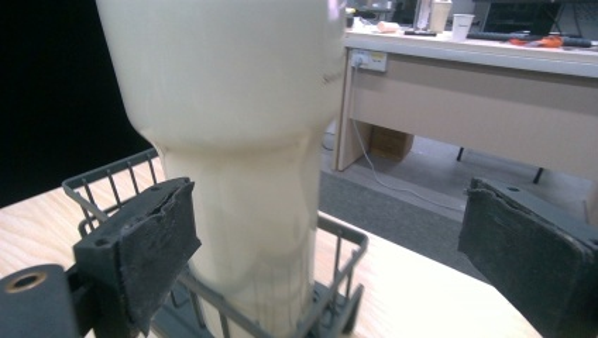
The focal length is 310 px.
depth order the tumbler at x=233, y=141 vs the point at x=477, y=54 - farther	point at x=477, y=54
